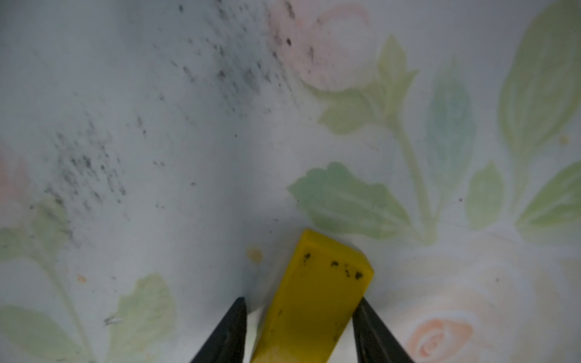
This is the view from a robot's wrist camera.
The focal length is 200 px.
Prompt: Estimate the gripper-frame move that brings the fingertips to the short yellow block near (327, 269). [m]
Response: 0.013 m right, 0.025 m up and 0.005 m back

